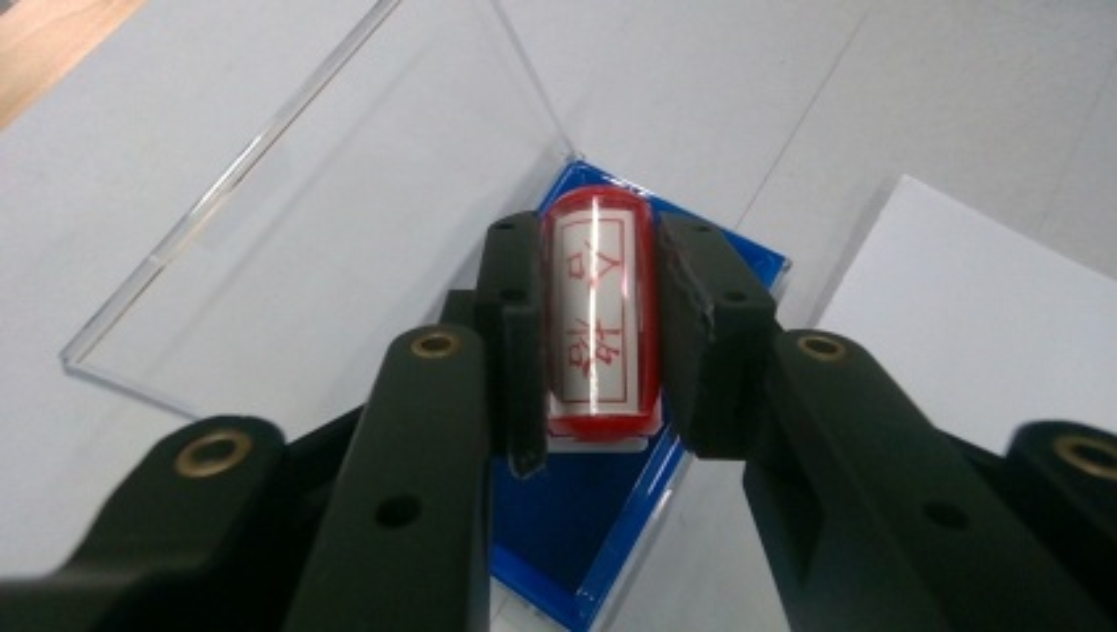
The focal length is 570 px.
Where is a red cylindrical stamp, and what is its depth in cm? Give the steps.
Location: (599, 225)
Edges: (597, 187), (605, 440)
Size in pixels = sqrt((605 - 597)^2 + (440 - 187)^2) = 253 px
Actual size ≈ 4.7 cm
Distance from the camera = focal length * actual size / size in pixels = 570 * 4.7 / 253 = 10.6 cm
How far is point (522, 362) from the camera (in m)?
0.085
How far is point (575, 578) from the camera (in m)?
0.162
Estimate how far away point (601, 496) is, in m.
0.169
